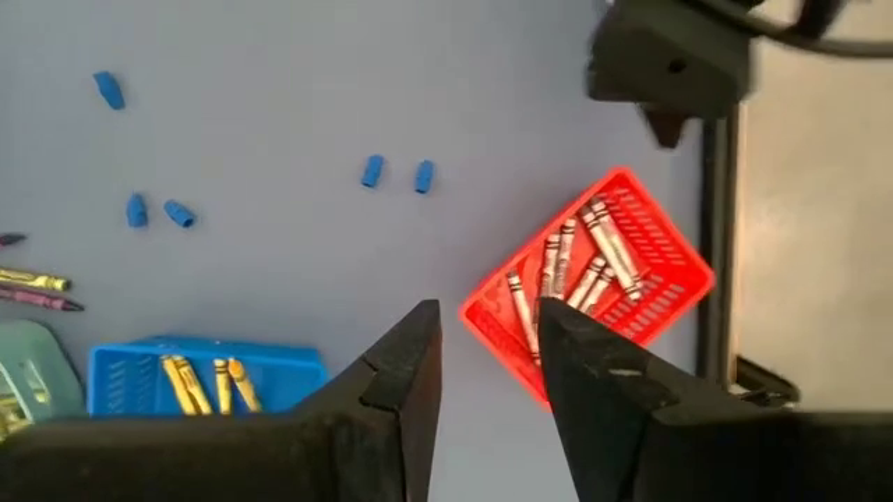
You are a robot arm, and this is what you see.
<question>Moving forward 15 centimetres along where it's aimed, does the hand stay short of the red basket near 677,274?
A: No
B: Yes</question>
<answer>B</answer>
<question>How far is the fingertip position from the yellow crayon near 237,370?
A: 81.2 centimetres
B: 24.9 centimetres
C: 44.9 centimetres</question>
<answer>B</answer>
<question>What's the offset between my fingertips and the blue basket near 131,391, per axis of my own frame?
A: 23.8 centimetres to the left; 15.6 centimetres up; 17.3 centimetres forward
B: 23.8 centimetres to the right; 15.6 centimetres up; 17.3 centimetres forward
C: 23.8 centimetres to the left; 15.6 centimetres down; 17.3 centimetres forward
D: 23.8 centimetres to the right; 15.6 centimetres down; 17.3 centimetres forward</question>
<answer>C</answer>
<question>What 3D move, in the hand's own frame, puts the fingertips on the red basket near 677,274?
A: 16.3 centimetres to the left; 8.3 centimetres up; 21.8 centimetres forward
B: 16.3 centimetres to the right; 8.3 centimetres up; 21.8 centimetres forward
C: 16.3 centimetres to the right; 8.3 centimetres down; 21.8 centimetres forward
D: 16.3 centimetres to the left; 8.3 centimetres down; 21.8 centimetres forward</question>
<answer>C</answer>
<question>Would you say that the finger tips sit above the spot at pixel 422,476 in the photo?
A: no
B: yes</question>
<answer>B</answer>
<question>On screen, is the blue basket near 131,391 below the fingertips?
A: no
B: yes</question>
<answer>B</answer>
